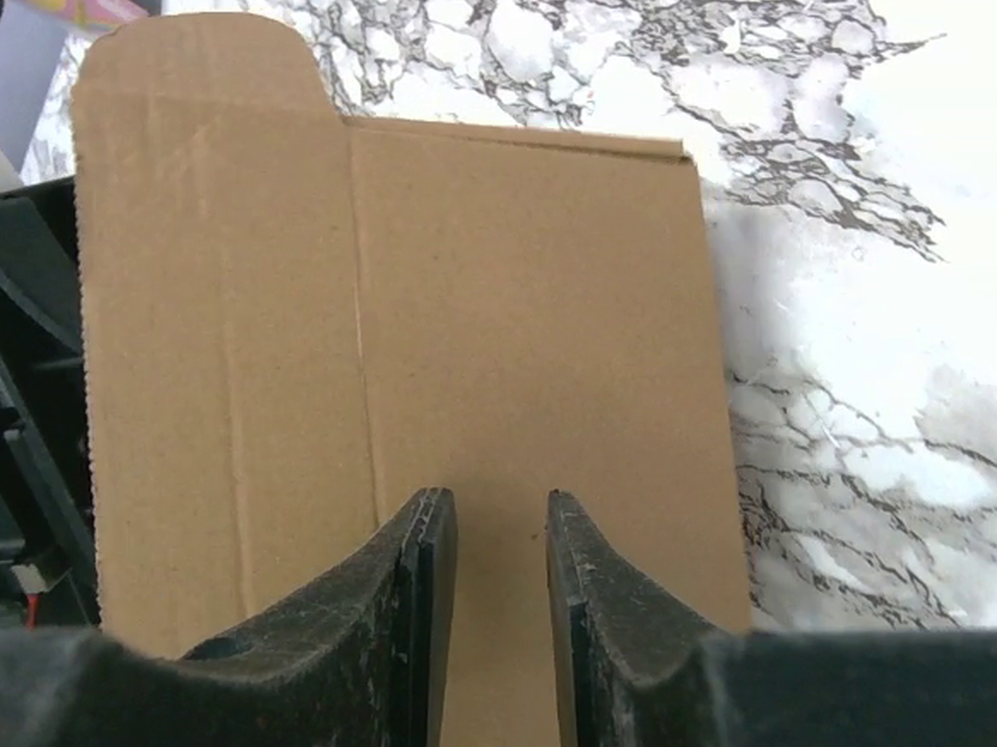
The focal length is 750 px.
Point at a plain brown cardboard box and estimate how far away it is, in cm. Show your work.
Location: (401, 299)
Edge pixels: (91, 429), (723, 396)
Size in pixels = sqrt((723 - 91)^2 + (429 - 396)^2) = 633 px
Real size ≈ 13.4 cm
Depth = focal length * real size / size in pixels = 750 * 13.4 / 633 = 15.9 cm
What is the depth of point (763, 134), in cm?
21.4
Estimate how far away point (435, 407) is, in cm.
15.4
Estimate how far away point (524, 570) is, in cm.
15.8
